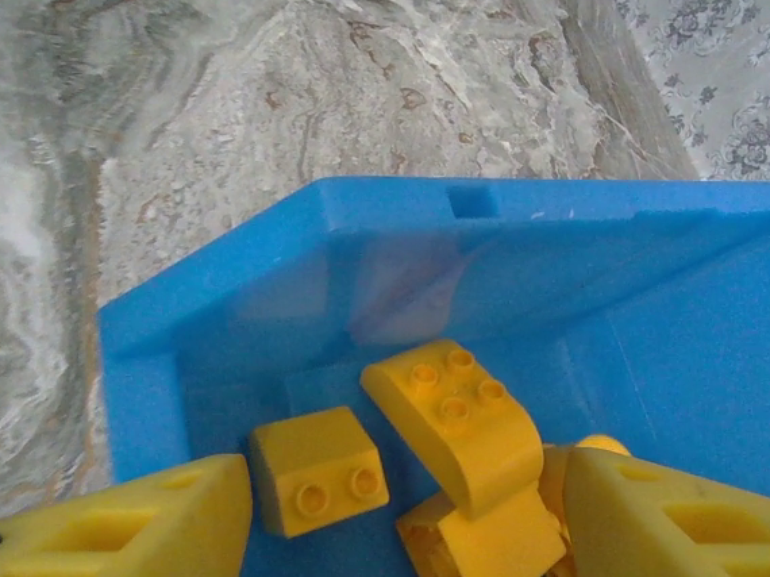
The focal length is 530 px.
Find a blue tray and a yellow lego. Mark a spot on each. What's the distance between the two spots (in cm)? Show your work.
Blue tray: pixel (651, 314), depth: about 24.2 cm
Yellow lego: pixel (315, 462), depth: about 14.2 cm
Gap in the image plane: about 14.2 cm
Depth gap = 24.2 - 14.2 = 10.0 cm
Straight-line distance = sqrt(gap in the image plane^2 + depth gap^2) = sqrt(14.2^2 + 10.0^2) = 17.4 cm
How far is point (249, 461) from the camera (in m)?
0.17
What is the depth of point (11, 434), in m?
0.15
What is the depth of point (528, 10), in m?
0.35
